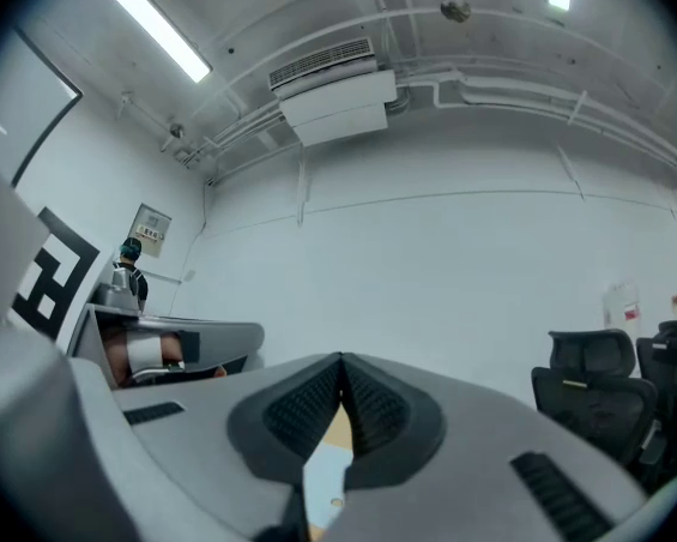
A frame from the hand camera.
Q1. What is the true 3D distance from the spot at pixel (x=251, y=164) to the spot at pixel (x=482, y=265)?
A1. ~9.1 ft

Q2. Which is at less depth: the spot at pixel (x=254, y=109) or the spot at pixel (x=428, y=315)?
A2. the spot at pixel (x=428, y=315)

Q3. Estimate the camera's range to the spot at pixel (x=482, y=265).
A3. ~3.2 ft

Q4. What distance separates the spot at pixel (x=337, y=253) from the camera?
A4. ~4.5 ft

